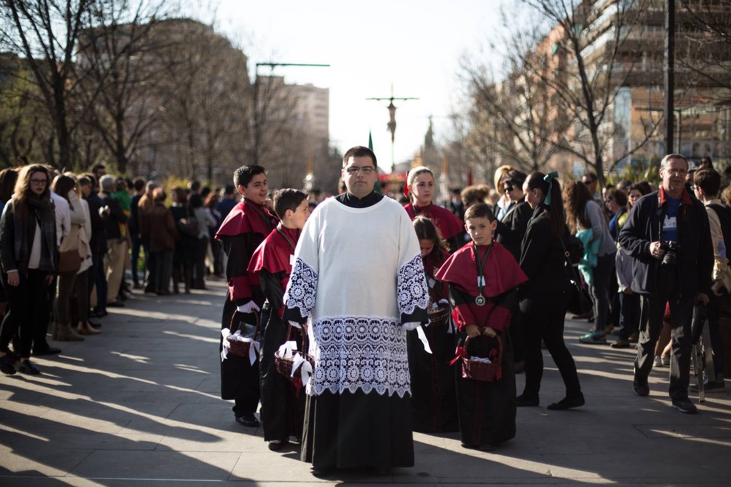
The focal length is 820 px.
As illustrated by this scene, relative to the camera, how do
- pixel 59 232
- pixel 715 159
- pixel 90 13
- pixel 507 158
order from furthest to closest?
pixel 507 158 → pixel 715 159 → pixel 90 13 → pixel 59 232

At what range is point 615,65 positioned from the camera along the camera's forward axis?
789 inches

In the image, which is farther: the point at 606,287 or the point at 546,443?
the point at 606,287

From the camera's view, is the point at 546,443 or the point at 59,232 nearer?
the point at 546,443

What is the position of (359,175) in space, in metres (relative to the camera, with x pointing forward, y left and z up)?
(5.30, 0.04, 0.44)

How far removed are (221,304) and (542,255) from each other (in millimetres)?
9098

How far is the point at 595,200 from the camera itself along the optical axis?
12.7 metres

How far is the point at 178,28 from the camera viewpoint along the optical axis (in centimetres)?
2559

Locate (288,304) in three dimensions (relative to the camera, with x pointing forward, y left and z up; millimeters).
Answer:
(5277, 494, -390)

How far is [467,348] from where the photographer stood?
20.3 ft

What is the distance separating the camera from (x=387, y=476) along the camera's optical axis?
5398 mm

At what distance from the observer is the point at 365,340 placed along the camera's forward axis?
5250mm

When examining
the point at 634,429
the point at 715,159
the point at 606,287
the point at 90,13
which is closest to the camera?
the point at 634,429

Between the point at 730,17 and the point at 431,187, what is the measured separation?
6692 millimetres

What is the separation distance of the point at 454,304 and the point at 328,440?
5.17ft

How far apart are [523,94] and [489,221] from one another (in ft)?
62.0

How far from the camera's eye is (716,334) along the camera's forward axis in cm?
812

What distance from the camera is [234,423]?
6758 millimetres

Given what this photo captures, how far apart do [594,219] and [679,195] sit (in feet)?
10.9

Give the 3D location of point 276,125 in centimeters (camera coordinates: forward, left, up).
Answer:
(4497, 486, 642)

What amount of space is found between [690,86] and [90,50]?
13.5 m

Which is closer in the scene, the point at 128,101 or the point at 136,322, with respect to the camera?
the point at 136,322

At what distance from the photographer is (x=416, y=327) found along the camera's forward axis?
5.39 metres
